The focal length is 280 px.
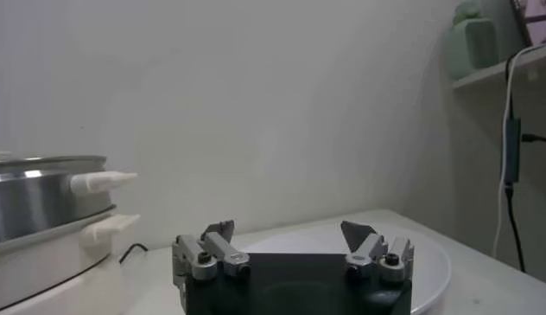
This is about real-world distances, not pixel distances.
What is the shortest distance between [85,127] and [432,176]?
2.891ft

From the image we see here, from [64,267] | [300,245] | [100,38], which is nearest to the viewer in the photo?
[64,267]

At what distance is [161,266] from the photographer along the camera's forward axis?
1.885ft

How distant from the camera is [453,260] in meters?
0.385

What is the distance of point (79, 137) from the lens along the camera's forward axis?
2.254ft

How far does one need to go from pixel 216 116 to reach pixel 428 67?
55.4 centimetres

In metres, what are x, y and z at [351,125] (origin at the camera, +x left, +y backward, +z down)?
(-0.197, -0.711, -0.081)

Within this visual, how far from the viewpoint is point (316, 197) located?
0.711 m

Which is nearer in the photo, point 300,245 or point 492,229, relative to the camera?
point 300,245

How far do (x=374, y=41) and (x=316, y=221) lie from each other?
47.4cm

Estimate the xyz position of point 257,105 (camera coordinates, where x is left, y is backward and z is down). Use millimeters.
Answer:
(39, -694, -127)

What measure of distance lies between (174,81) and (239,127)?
0.191 metres

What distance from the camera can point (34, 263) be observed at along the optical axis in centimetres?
27.8

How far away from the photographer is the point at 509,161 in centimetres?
53.5

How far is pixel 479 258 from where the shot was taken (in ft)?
1.247

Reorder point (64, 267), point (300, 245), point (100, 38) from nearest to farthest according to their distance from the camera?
1. point (64, 267)
2. point (300, 245)
3. point (100, 38)

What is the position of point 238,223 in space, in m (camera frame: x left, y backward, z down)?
(0.084, -0.700, 0.164)

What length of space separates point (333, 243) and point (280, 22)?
52.6cm

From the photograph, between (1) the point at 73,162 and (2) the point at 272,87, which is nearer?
(1) the point at 73,162

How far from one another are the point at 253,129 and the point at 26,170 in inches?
18.51

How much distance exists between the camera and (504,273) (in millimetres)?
334

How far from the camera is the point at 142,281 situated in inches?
20.01
